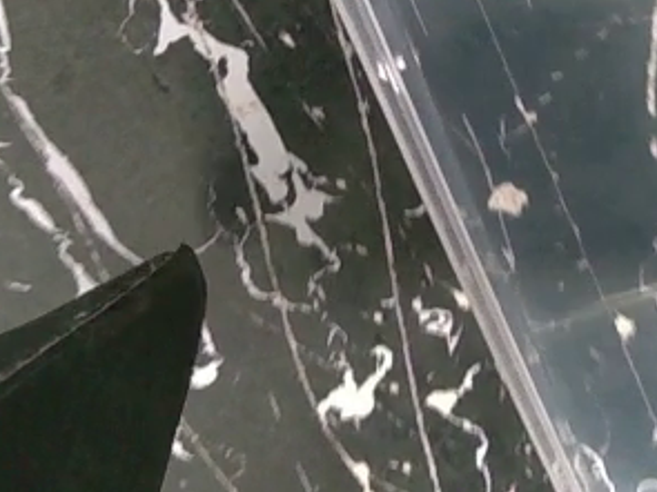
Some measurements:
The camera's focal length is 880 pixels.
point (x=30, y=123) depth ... 6 inches
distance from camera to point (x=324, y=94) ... 6 inches
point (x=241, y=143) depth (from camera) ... 6 inches
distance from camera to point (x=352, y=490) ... 8 inches
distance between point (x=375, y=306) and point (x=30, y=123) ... 3 inches
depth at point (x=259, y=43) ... 5 inches
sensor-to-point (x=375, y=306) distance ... 7 inches
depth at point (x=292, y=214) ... 6 inches
